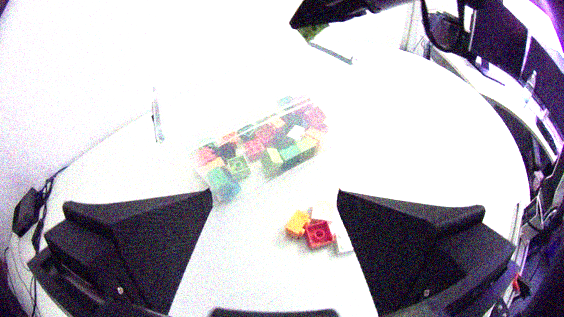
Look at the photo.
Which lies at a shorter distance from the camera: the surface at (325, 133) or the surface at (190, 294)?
the surface at (190, 294)

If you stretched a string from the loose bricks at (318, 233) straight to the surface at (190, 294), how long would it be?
approximately 8.1 inches

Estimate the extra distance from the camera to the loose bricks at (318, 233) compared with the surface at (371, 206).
approximately 7.0 inches

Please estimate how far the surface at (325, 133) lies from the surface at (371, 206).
approximately 10.1 inches

